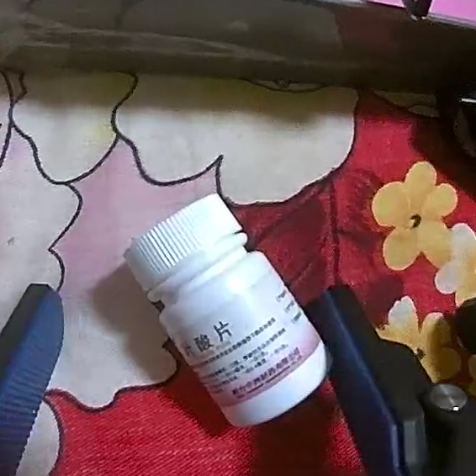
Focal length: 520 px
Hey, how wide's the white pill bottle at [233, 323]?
2.6 centimetres
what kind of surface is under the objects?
They're on a floral-patterned fabric with red, cream and pink areas and yellow flowers.
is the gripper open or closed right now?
The gripper is open, with its jaws spread apart.
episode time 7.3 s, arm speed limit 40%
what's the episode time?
7.3 s
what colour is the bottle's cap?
The cap is white.
